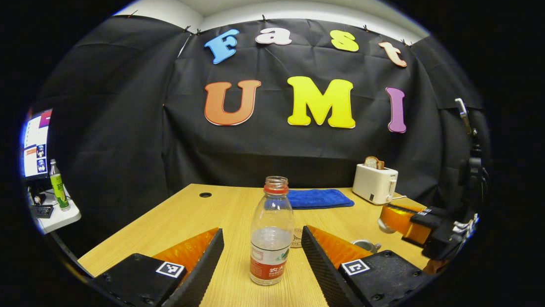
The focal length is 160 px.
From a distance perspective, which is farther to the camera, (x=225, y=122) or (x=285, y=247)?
(x=225, y=122)

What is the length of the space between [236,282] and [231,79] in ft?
3.004

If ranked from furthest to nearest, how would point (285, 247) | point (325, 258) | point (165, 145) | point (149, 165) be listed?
1. point (165, 145)
2. point (149, 165)
3. point (285, 247)
4. point (325, 258)

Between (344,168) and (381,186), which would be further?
(344,168)

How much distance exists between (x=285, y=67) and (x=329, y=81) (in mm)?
234

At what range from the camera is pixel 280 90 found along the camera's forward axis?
2.392 ft

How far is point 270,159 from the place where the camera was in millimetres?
734

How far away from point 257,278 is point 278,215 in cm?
13.9

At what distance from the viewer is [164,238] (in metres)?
0.252

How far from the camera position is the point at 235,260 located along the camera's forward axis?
23.3 cm

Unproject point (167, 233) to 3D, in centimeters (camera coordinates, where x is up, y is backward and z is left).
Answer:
(-21.7, -27.8, 25.7)

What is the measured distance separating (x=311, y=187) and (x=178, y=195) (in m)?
0.617

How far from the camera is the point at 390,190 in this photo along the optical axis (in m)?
0.488

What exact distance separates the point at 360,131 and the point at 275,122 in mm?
428

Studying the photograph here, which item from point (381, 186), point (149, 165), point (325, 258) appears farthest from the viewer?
point (149, 165)

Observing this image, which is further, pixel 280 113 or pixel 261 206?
pixel 280 113

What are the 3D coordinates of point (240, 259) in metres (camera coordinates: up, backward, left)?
(-0.232, -0.236, 0.060)

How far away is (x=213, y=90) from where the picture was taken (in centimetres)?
73.9

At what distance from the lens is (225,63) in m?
0.749

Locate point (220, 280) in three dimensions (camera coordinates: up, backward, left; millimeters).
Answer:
(-237, -169, 84)

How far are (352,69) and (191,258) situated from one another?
39.54 inches

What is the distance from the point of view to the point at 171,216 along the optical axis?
363 millimetres

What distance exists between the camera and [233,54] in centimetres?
74.1
